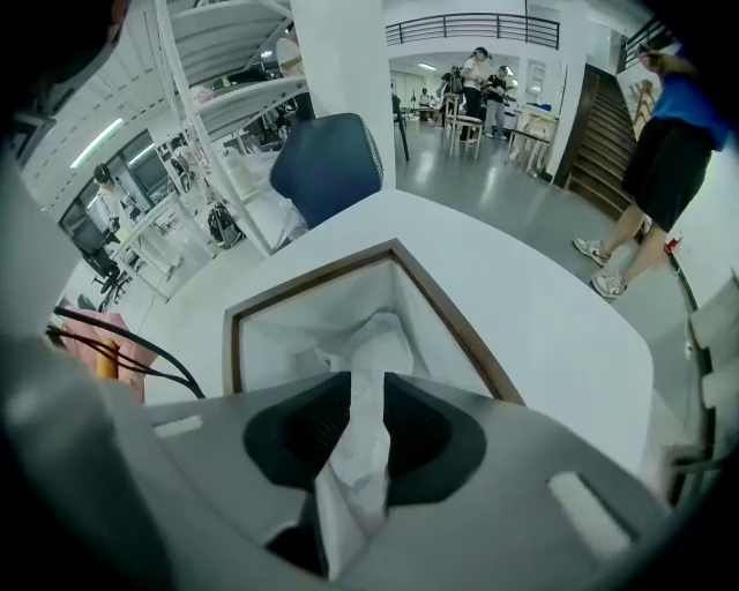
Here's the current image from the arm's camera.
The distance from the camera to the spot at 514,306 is 162 millimetres.
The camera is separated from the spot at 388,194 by 324 millimetres.
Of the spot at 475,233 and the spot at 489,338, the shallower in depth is the spot at 489,338.
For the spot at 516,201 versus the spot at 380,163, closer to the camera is the spot at 380,163.
